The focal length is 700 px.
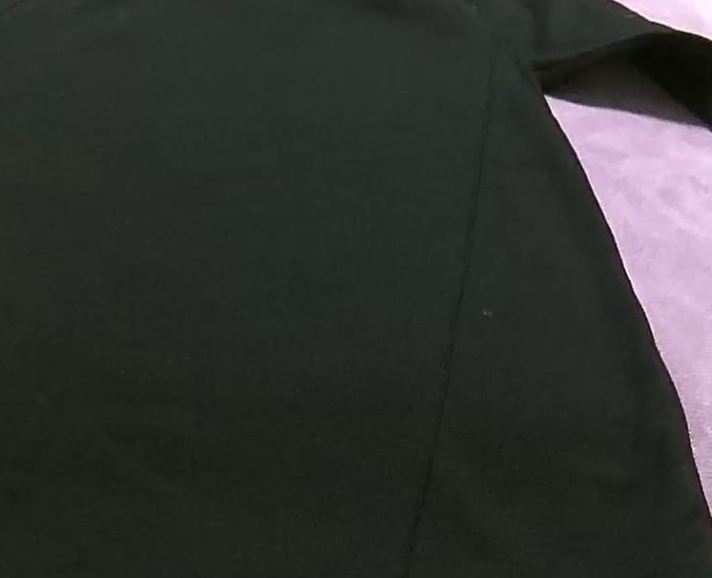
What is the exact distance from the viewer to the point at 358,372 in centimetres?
25.3

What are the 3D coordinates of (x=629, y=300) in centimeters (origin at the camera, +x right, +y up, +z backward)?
(10.9, -0.2, -27.2)

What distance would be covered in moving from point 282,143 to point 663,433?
0.720ft

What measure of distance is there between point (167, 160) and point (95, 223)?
0.164ft

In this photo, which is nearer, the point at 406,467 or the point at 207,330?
the point at 406,467

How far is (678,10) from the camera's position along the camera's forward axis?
19.68 inches

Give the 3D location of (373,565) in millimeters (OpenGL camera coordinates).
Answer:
(5, -87, -213)

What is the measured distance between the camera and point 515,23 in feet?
1.447

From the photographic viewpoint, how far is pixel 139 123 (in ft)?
1.184

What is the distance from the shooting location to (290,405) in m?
0.245

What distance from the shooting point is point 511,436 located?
23.7cm

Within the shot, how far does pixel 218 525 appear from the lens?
22.1 centimetres

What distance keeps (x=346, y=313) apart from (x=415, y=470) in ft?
0.226

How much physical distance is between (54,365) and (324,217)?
128mm

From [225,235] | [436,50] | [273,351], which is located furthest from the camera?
[436,50]

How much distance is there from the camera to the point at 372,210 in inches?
12.21

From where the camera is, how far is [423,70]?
39.2cm

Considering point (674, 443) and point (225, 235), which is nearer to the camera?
point (674, 443)

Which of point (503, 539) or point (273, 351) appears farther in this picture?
point (273, 351)

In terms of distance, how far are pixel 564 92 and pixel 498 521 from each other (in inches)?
10.31

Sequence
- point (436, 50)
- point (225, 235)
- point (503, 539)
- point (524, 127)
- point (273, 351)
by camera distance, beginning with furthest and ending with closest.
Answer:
point (436, 50)
point (524, 127)
point (225, 235)
point (273, 351)
point (503, 539)

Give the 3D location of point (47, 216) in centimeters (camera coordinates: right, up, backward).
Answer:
(-14.4, 3.9, -31.4)

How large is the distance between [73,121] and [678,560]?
35.8cm
